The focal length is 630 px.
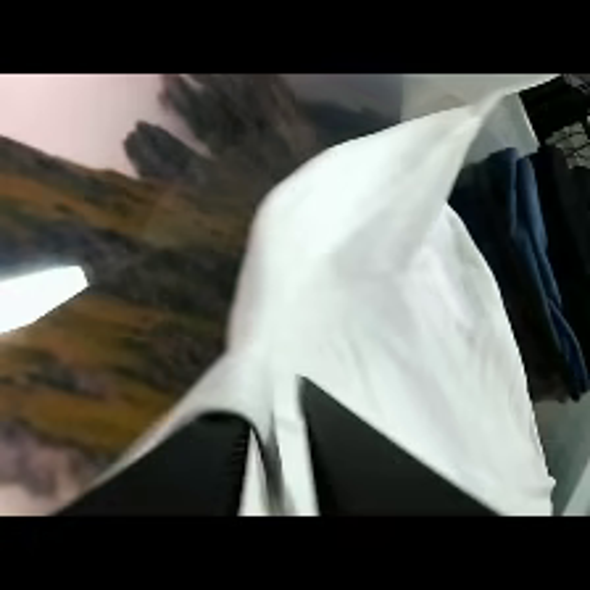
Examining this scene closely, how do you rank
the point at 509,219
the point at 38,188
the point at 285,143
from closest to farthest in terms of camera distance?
the point at 38,188 < the point at 285,143 < the point at 509,219

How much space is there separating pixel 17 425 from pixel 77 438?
0.122ft

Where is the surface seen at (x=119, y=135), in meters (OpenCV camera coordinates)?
(-0.114, -0.125, 0.465)

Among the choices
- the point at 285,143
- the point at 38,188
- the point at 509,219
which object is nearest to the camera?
the point at 38,188

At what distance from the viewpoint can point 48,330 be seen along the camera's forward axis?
1.258ft

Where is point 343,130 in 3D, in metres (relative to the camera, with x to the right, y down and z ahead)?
(0.073, -0.185, 0.669)

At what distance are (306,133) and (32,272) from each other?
1.088 feet

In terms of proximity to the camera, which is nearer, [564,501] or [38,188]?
[38,188]

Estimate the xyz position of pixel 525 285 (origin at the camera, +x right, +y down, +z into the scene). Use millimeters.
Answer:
(336, -25, 847)

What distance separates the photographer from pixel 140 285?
439mm

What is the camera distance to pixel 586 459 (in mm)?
875

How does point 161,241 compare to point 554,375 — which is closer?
point 161,241

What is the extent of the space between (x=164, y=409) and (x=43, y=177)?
0.563 ft

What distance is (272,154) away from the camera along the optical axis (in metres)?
0.579

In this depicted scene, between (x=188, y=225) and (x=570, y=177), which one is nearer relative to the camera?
(x=188, y=225)

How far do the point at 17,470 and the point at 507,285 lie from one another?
2.254ft

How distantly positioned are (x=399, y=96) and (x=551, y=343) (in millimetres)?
387

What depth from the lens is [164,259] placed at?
46.0 cm

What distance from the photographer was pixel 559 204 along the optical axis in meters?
0.854

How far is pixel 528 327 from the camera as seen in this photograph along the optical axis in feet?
2.807

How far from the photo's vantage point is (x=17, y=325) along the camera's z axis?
37.1cm

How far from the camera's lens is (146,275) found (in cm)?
44.5

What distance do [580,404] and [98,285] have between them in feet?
2.522
